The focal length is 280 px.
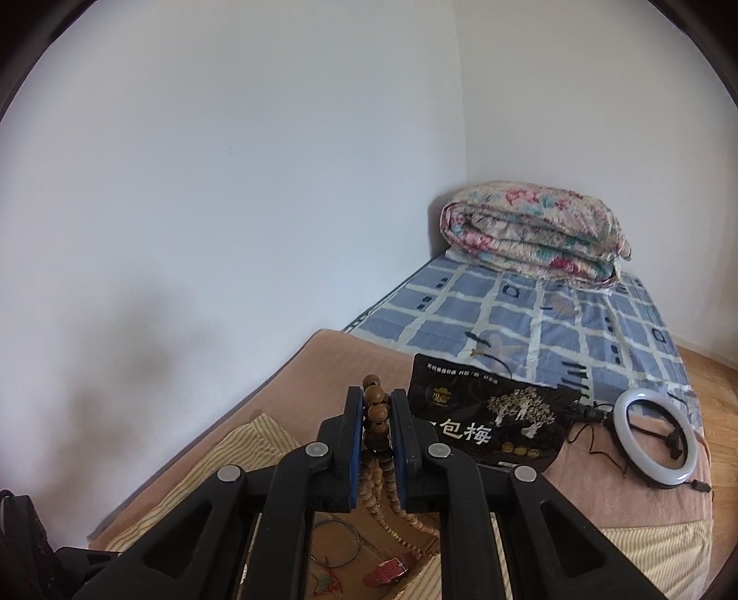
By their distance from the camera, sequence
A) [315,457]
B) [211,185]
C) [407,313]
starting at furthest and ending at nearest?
[407,313], [211,185], [315,457]

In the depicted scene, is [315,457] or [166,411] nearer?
[315,457]

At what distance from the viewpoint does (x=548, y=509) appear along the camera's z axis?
0.049 metres

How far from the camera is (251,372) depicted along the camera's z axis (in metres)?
0.513

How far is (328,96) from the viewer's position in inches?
17.99

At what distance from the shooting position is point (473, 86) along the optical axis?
1.004 m

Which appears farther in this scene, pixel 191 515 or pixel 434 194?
pixel 434 194

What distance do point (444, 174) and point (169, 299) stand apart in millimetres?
1102

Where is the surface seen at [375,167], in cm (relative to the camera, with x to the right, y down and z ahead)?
(1.0, -39.9, 66.4)

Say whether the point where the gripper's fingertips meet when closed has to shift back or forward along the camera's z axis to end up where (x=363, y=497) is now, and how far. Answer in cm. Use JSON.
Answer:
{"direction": "back", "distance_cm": 2.2}

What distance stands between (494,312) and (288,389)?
57.1 cm

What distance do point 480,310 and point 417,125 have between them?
2.106 ft

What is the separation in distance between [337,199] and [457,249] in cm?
59.9

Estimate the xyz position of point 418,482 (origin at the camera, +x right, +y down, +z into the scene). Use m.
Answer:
(0.013, 0.044, 0.067)

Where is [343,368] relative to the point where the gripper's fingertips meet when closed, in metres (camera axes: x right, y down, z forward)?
(-0.057, 0.059, 0.436)

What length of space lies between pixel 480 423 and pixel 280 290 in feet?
1.378

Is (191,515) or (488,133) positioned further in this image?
(488,133)

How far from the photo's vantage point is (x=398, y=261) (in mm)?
902

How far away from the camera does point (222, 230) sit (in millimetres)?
387

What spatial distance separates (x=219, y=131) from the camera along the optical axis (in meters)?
0.314

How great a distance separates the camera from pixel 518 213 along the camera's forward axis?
32.45 inches

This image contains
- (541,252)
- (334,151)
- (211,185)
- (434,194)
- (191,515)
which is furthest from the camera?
(434,194)

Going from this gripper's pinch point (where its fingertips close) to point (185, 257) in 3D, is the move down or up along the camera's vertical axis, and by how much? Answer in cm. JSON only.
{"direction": "up", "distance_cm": 12.9}

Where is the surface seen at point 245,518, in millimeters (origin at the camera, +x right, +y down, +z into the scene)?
(-33, 52, 56)

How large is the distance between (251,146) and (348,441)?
475mm

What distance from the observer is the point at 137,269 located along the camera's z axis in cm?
28.4

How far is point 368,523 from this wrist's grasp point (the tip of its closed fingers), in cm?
27.8
